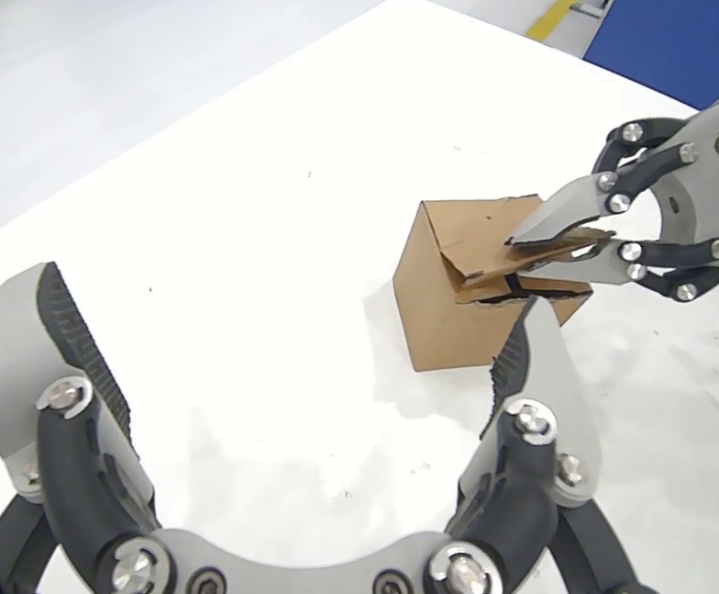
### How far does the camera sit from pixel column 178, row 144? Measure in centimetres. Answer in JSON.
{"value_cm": 39}

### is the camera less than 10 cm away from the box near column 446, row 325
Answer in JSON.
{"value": false}

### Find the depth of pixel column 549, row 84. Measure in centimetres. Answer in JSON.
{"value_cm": 55}

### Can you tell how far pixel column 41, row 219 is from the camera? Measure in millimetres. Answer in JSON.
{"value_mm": 314}

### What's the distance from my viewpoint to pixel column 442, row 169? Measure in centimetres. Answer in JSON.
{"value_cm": 43}

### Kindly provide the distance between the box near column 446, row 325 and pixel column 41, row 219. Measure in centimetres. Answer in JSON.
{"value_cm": 31}

